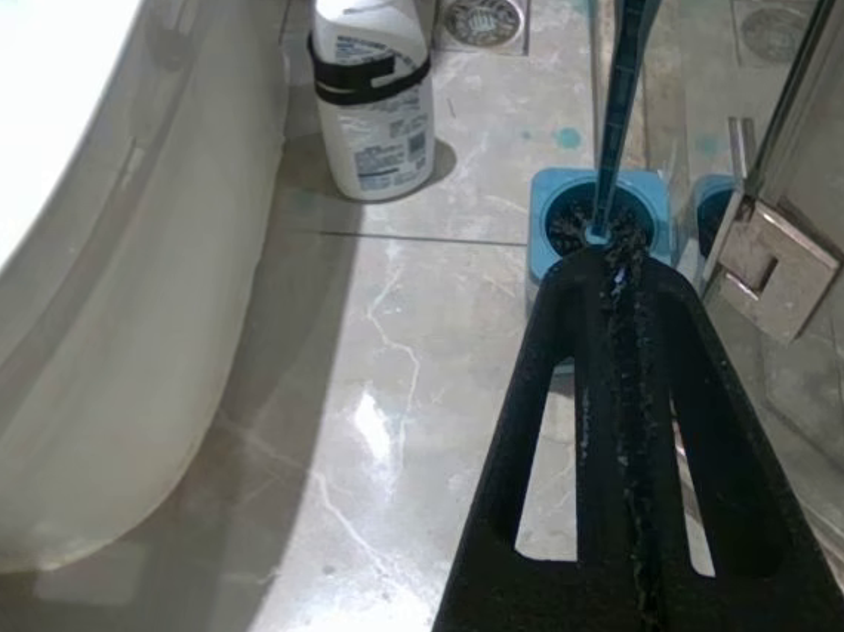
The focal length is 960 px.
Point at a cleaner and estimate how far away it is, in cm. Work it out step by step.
Pixel: (372, 65)
Edges: (313, 71), (429, 55)
Size in the image = sqrt((429 - 313)^2 + (71 - 55)^2) = 117 px
Physical size: about 8.8 cm
Distance = focal length * physical size / size in the image = 960 * 8.8 / 117 = 72.2 cm
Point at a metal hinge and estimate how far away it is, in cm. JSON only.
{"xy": [778, 262], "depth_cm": 49.1}
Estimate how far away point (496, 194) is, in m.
0.853
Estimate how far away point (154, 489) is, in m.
0.721
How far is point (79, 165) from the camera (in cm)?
39.9
